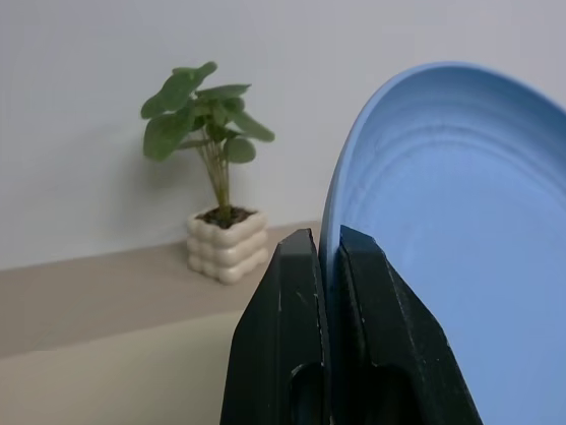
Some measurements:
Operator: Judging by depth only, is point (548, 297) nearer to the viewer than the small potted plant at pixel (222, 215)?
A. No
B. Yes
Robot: B
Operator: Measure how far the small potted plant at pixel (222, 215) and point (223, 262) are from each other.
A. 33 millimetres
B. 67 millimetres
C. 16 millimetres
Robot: B
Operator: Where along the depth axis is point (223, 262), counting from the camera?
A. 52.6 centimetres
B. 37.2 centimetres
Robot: A
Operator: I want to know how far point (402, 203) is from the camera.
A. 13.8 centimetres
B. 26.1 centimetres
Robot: A
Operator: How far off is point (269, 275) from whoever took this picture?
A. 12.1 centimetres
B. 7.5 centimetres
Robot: B
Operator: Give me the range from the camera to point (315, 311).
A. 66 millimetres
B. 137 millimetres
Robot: A
